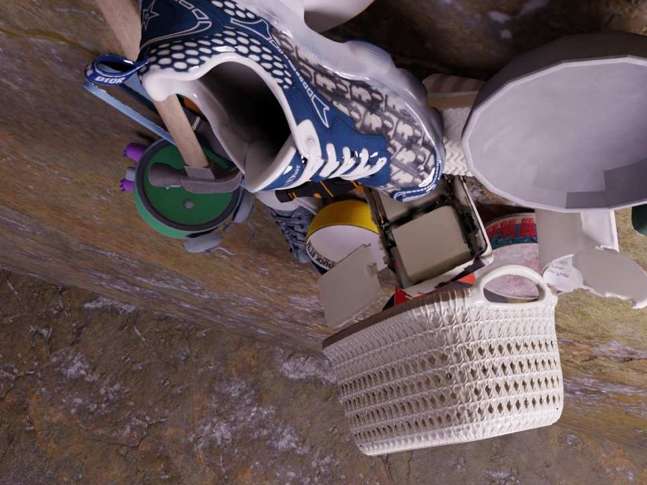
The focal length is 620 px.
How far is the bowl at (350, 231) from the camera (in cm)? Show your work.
Edge pixels: (305, 235), (379, 235)
Actual size: about 9.7 cm
Size in the image = 379 - 305 = 74 px
Depth = focal length * actual size / size in the image = 620 * 9.7 / 74 = 81.3 cm
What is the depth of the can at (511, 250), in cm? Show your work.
Edge pixels: (512, 214), (512, 299)
Actual size: about 10.3 cm
Size in the image = 299 - 214 = 85 px
Depth = focal length * actual size / size in the image = 620 * 10.3 / 85 = 75.1 cm
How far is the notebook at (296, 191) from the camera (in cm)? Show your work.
Edge pixels: (178, 98), (359, 187)
Actual size: about 22.1 cm
Size in the image = sqrt((359 - 178)^2 + (187 - 98)^2) = 202 px
Depth = focal length * actual size / size in the image = 620 * 22.1 / 202 = 67.8 cm
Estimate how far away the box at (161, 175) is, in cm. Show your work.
Edge pixels: (107, 54), (209, 194)
Actual size: about 19.0 cm
Size in the image = sqrt((209 - 107)^2 + (194 - 54)^2) = 173 px
Depth = focal length * actual size / size in the image = 620 * 19.0 / 173 = 68.1 cm
